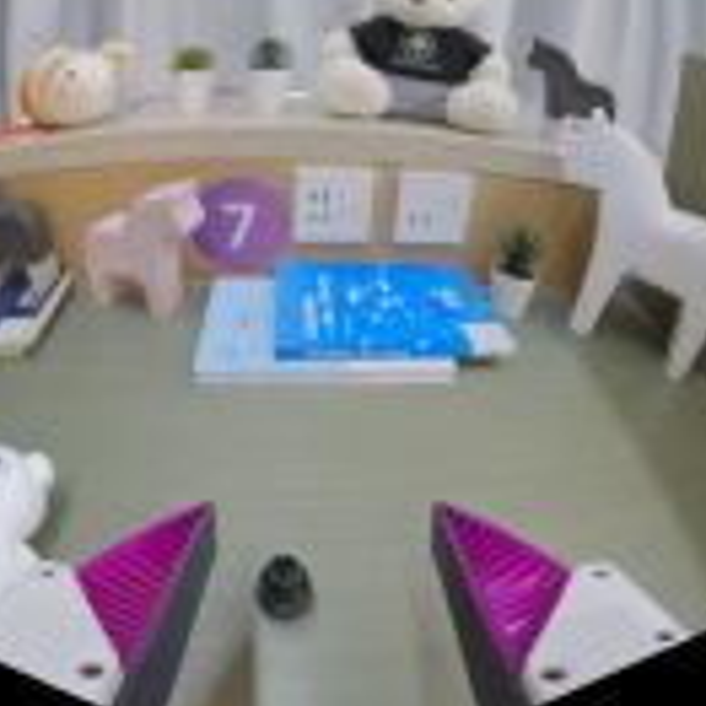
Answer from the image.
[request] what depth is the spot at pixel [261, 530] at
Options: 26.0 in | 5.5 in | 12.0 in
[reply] 12.0 in
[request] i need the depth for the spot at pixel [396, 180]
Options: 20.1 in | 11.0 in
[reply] 20.1 in
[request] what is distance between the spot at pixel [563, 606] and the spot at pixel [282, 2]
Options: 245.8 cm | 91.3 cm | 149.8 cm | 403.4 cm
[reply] 91.3 cm
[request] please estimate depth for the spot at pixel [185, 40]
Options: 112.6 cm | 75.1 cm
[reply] 75.1 cm
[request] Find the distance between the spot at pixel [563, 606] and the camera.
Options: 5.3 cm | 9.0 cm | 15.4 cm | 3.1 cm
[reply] 9.0 cm
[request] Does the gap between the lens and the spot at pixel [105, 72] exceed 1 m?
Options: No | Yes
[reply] No
